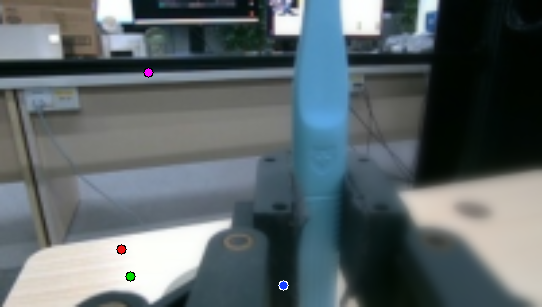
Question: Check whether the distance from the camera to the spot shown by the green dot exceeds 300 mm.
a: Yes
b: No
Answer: a

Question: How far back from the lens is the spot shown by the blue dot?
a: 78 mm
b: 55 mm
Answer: a

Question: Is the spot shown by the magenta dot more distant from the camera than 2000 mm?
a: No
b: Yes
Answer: a

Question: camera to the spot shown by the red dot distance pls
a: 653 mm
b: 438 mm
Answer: b

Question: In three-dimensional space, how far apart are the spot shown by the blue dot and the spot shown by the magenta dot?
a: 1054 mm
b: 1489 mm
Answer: a

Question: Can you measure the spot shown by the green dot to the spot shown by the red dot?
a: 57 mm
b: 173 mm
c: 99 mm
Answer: a

